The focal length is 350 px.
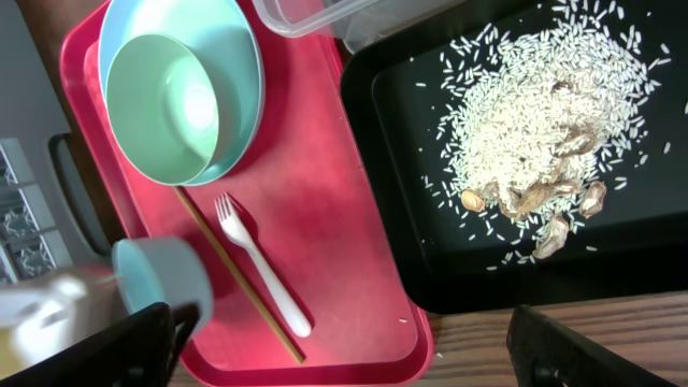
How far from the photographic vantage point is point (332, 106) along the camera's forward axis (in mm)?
275

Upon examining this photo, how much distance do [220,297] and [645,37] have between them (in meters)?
0.402

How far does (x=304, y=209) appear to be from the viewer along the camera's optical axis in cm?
30.7

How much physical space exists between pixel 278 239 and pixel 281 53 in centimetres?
16.2

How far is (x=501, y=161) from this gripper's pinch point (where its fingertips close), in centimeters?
18.2

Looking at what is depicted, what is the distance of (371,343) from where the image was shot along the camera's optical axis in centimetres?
31.5

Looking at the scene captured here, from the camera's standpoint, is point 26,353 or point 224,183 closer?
point 26,353

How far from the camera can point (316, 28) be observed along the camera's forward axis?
0.541ft

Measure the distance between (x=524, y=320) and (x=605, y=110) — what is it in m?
0.184

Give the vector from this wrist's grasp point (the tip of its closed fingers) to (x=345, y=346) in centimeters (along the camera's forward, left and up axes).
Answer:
(23.1, -0.5, -11.0)

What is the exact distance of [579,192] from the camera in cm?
22.4

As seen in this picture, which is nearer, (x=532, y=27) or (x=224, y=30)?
(x=532, y=27)

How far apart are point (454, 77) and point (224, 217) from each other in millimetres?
236

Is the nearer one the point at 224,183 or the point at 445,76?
the point at 445,76

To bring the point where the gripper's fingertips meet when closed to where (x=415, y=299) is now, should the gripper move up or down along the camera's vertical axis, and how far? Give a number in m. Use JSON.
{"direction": "down", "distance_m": 0.041}

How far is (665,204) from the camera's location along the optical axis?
0.690ft

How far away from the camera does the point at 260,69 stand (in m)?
0.268

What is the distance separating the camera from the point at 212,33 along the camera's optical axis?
0.294 meters

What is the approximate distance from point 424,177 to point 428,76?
2.84 inches

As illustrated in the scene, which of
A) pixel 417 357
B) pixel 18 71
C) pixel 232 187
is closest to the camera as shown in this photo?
pixel 417 357

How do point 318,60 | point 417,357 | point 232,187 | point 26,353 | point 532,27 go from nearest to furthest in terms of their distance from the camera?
1. point 26,353
2. point 532,27
3. point 318,60
4. point 417,357
5. point 232,187

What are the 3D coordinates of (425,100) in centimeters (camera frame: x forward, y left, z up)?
(24.8, -6.0, 6.6)

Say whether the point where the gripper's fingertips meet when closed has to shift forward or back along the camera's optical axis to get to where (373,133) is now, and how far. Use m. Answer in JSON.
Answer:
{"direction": "forward", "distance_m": 0.159}

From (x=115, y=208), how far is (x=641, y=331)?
482mm

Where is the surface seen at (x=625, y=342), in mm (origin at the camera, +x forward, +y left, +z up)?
(238, -196, -103)

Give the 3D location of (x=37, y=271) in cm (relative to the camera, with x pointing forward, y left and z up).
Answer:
(35.0, 30.8, -8.0)

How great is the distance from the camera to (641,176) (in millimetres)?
211
